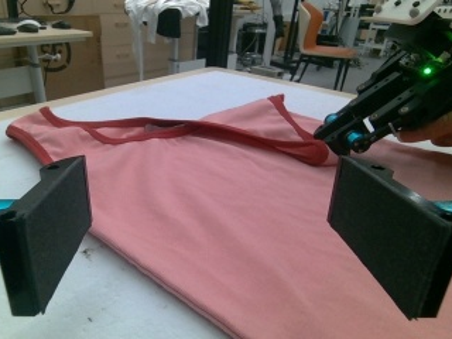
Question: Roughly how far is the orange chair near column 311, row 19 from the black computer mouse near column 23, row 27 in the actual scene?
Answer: Looks like 2.419 m.

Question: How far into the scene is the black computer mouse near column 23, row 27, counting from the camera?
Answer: Close to 1.275 m.

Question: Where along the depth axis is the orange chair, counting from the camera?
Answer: Estimated at 2.699 m.

